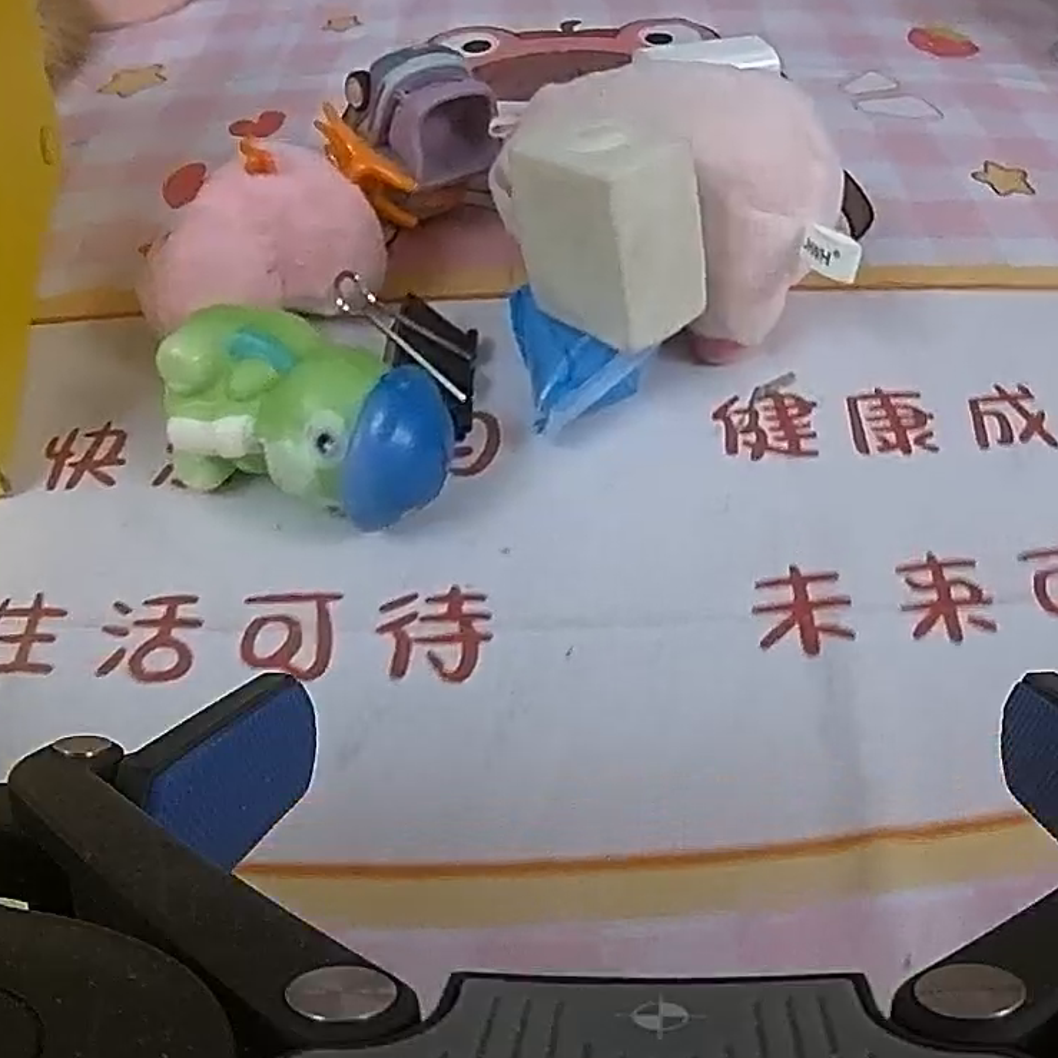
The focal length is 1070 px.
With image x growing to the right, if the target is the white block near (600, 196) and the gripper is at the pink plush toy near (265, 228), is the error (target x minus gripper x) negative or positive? positive
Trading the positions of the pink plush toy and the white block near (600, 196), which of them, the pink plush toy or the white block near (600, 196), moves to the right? the pink plush toy
